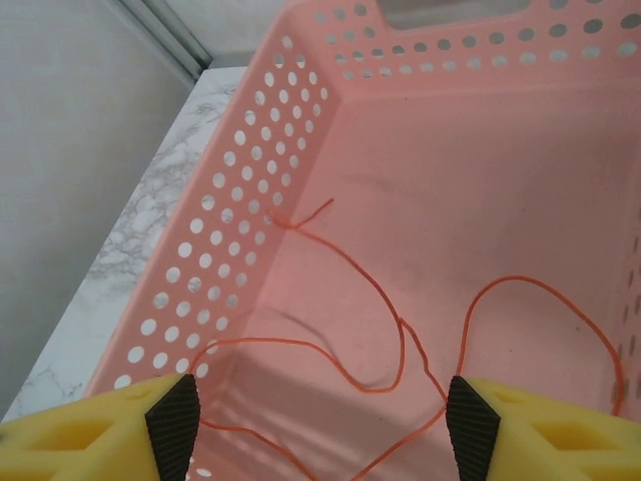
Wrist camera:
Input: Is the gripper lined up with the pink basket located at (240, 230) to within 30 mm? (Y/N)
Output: N
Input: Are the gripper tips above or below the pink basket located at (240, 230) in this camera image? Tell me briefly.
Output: The gripper tips appear below the pink basket located at (240, 230) in the camera image.
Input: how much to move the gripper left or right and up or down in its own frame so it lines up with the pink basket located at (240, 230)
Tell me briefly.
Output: It's 51 mm left and 28 mm down.
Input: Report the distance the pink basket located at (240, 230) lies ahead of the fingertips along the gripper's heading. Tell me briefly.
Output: 156 mm forward.
